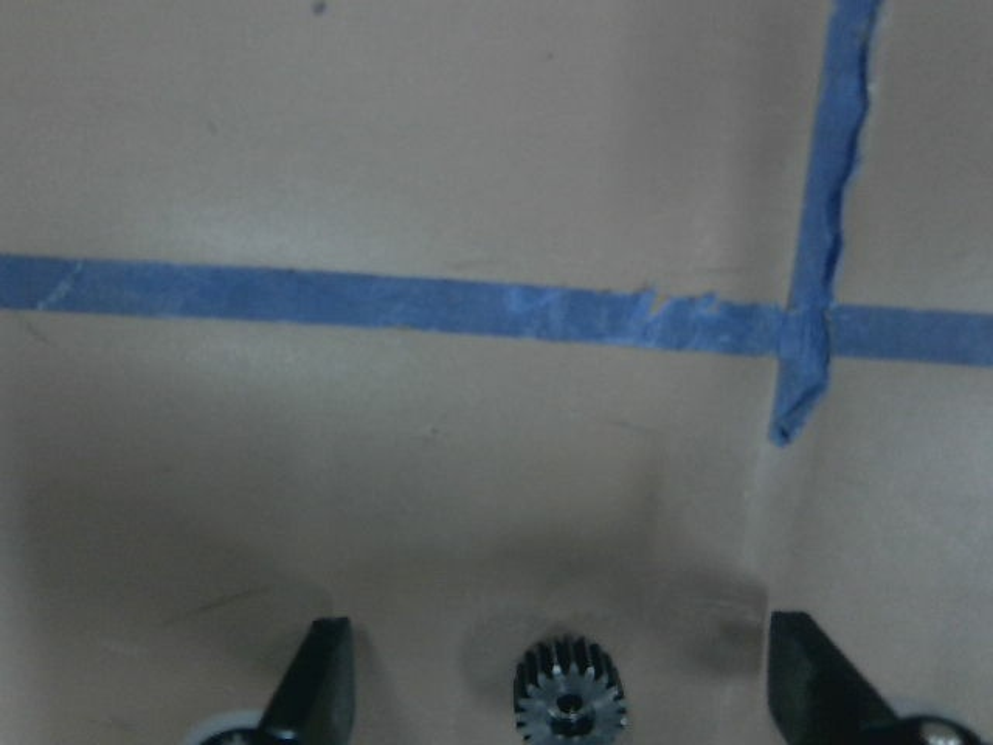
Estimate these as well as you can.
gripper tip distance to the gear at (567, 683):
0.024 meters
